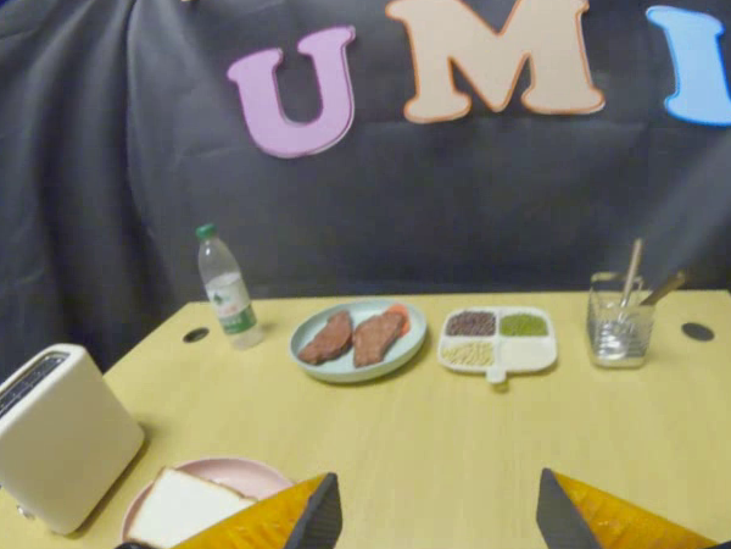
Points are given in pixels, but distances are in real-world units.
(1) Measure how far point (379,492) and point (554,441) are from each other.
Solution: 7.6 inches
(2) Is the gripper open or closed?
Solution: The gripper is open.
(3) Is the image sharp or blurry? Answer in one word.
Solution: Blurry
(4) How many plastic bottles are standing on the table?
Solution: There is one plastic bottle on the table.
